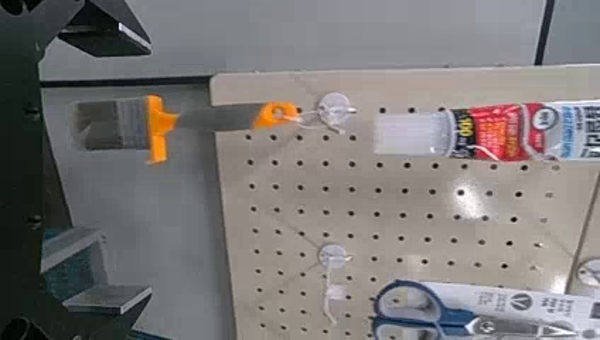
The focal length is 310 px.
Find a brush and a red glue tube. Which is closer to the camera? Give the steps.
Brush: at (130, 123), depth ≈ 28.8 cm
Red glue tube: at (508, 132), depth ≈ 21.4 cm
Comparison: 21.4 < 28.8
Closer: red glue tube
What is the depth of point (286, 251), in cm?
38.1
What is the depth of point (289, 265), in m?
0.387
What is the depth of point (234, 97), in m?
0.332
